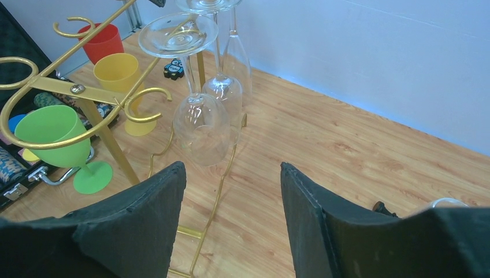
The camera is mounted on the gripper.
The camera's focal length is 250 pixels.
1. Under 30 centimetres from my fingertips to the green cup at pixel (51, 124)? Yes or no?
No
